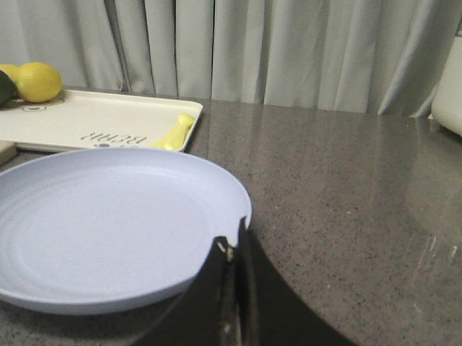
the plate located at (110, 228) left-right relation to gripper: left
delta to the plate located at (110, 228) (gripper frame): left: 105 mm, down: 86 mm and forward: 165 mm
